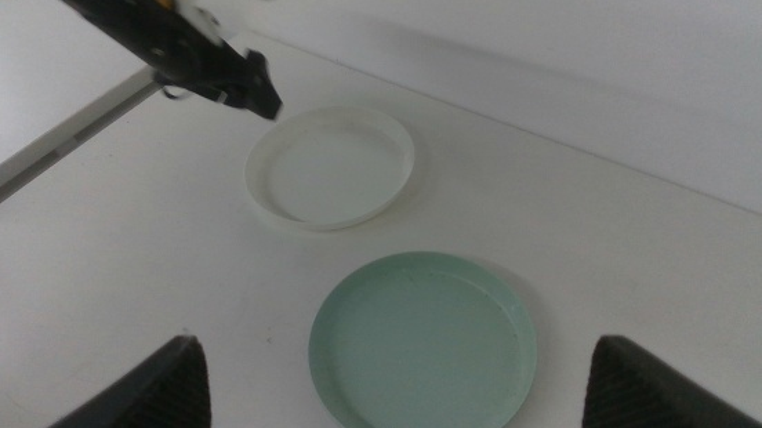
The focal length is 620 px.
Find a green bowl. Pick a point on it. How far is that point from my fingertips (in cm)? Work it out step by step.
Where the fingertips would meet: pixel (393, 389), depth: about 11.9 cm
Green bowl: pixel (423, 349), depth: about 52.5 cm
Forward = object depth - fingertip depth = 52.5 - 11.9 = 40.6 cm
Right of the fingertips: about 5.0 cm
Down from the fingertips: about 7.6 cm
Total distance = sqrt(forward^2 + right^2 + down^2) = sqrt(40.6^2 + 5.0^2 + 7.6^2) = 41.6 cm
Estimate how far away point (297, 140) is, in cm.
72.5
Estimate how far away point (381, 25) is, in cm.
72.5
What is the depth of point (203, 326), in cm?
56.3
